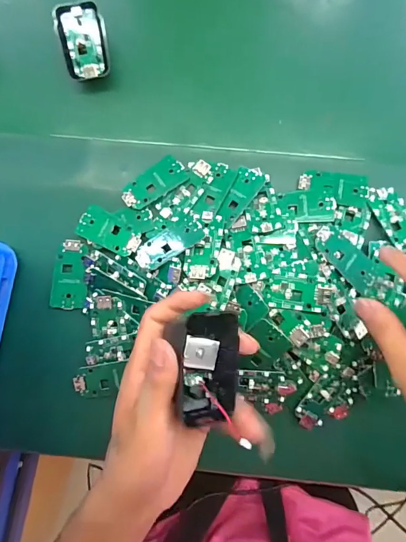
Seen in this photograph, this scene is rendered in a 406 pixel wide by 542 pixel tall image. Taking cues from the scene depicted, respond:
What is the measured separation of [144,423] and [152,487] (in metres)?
0.05

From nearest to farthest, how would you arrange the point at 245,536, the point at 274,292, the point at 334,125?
the point at 274,292 → the point at 245,536 → the point at 334,125

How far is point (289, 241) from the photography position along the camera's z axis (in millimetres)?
334

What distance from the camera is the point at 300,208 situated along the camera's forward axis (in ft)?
1.11

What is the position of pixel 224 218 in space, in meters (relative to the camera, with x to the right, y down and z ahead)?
(0.020, -0.050, 0.338)

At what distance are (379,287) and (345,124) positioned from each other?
0.916 feet

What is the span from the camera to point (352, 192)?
34.3cm

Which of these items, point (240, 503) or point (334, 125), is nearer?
point (240, 503)

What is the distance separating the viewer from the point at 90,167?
544mm

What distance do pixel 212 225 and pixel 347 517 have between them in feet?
1.21

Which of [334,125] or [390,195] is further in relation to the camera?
[334,125]

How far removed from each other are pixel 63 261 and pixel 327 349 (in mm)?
248

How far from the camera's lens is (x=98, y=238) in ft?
1.12

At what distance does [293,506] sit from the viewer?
0.42 meters

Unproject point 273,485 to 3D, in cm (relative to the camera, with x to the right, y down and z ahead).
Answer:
(7.8, 23.3, 42.4)

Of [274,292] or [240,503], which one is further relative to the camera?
[240,503]

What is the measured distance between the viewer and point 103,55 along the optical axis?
35.0cm

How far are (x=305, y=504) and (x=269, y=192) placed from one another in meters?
0.34

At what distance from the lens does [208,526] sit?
0.40 m

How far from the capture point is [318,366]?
31.8cm

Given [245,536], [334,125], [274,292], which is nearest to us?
[274,292]

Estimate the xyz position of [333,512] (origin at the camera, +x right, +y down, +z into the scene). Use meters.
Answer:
(0.146, 0.268, 0.434)

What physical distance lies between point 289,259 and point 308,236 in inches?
1.07
